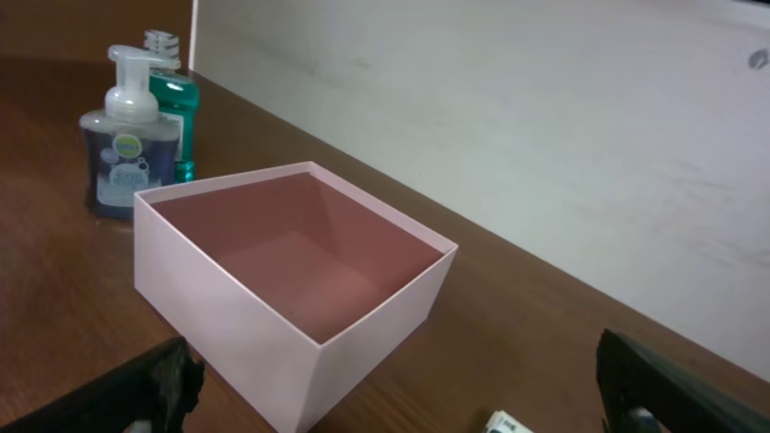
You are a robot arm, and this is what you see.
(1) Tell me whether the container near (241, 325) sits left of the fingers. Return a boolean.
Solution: true
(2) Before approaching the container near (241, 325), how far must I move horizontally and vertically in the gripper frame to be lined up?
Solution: left: 8.8 cm and down: 9.2 cm
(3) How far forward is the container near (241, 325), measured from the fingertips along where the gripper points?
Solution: 12.0 cm
